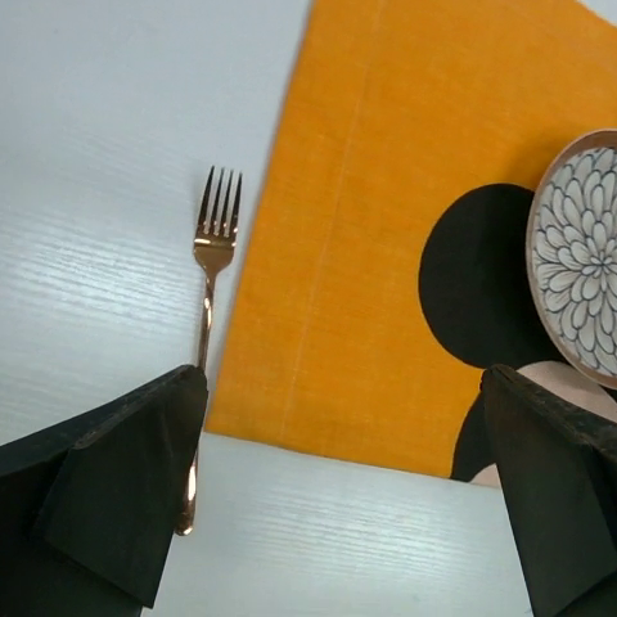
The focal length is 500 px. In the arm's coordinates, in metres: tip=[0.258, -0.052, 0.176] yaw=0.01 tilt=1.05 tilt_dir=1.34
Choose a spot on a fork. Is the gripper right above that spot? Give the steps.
Fork: pixel (210, 295)
Where the gripper would land: (247, 370)
Offset right in the image ≈ -0.023 m
Offset up in the image ≈ 0.045 m
Image right, in the arm's axes = (cos(yaw), sin(yaw)) = (cos(0.01), sin(0.01)) = (1.000, 0.010)
Image up, in the arm's axes = (-sin(yaw), cos(yaw)) = (-0.010, 1.000)
Move = offset right × image right + offset up × image up = -0.023 × (1.000, 0.010) + 0.045 × (-0.010, 1.000) = (-0.023, 0.045) m
Goal = tip + move = (0.258, -0.052) + (-0.023, 0.045) = (0.235, -0.007) m
Distance to move = √((-0.023)² + 0.045²) = 0.051 m
Lined up (within 0.02 m)? 0.051 ≥ 0.02, so no
